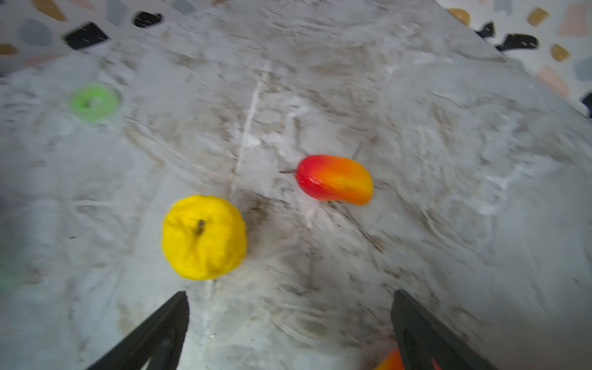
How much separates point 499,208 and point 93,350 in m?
0.425

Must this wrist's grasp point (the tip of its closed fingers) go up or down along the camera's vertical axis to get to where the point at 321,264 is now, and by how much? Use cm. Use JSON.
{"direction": "down", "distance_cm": 2.8}

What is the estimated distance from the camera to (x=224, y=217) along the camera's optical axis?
0.514ft

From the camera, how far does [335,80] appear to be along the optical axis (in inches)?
11.84

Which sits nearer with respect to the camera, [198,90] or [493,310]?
[493,310]

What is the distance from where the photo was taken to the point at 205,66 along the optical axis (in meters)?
0.299

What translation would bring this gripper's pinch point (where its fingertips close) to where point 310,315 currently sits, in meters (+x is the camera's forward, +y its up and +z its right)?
(0.097, -0.065, 0.019)

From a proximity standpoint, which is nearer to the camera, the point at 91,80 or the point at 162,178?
the point at 162,178

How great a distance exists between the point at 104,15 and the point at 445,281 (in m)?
0.589

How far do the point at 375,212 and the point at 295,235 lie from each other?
0.092 m

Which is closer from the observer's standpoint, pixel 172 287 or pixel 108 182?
pixel 172 287

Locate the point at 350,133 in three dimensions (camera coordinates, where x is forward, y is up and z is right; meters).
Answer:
(0.268, 0.058, 0.077)

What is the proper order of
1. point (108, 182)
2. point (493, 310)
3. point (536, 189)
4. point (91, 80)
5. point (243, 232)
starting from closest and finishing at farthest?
point (243, 232)
point (493, 310)
point (108, 182)
point (536, 189)
point (91, 80)

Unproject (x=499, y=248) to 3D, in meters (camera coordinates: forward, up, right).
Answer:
(0.222, -0.067, 0.223)

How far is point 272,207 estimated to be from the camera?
0.745ft

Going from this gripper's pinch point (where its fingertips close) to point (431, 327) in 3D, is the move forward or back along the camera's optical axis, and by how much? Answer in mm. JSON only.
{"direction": "back", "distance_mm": 24}

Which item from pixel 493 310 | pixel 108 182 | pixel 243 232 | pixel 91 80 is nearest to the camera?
pixel 243 232

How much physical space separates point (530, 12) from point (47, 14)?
0.737m

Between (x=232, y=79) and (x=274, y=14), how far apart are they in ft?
0.489

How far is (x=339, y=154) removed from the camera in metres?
0.256

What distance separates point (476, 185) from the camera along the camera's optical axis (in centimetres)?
24.8

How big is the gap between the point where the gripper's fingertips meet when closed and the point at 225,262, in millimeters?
77

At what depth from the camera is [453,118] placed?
28.4 cm

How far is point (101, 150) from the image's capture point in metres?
0.243

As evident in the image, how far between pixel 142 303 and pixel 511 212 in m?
0.397

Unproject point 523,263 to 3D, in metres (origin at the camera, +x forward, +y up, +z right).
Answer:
(0.217, -0.081, 0.244)

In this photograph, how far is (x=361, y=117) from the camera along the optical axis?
278mm
